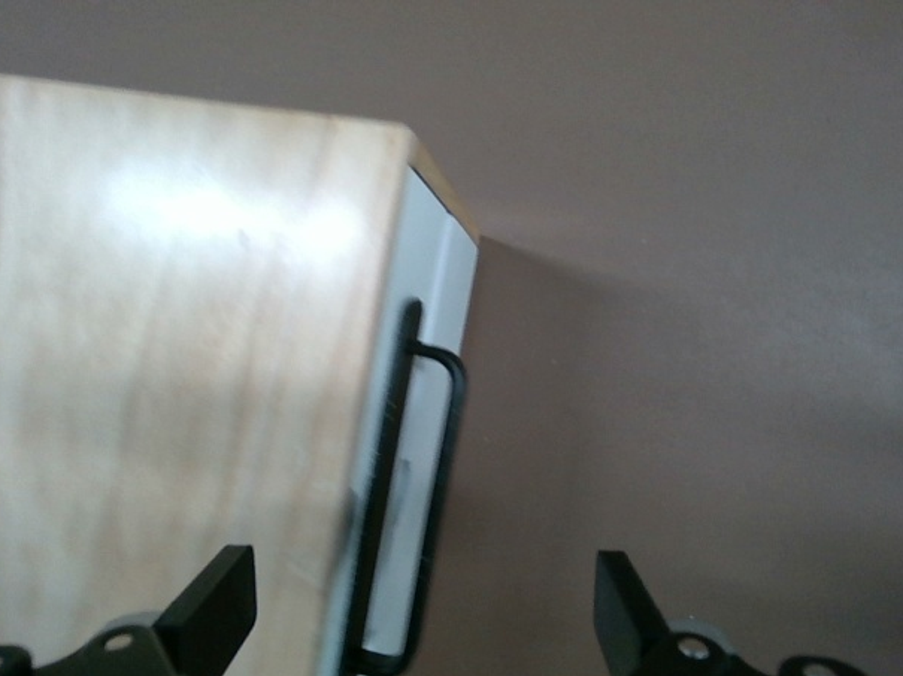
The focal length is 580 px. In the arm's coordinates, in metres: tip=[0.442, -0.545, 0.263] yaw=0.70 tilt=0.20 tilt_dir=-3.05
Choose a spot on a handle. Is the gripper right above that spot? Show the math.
Handle: pixel (436, 493)
Going straight down, the gripper lands at: (509, 455)
Gap right in the picture: about -0.020 m
Gap up in the picture: about 0.004 m
Picture right, in the arm's axes = (cos(yaw), sin(yaw)) = (cos(0.70), sin(0.70)) = (0.765, 0.644)
Picture up, in the arm's axes = (-sin(yaw), cos(yaw)) = (-0.644, 0.765)
Move = gap right * picture right + gap up * picture up = -0.020 * (0.765, 0.644) + 0.004 * (-0.644, 0.765) = (-0.018, -0.010) m
New position = tip + move = (0.442, -0.545) + (-0.018, -0.010) = (0.424, -0.555) m
Length of the move = sqrt((-0.018)^2 + (-0.010)^2) = 0.021 m
Lined up (within 0.02 m)? 0.021 >= 0.02, so no
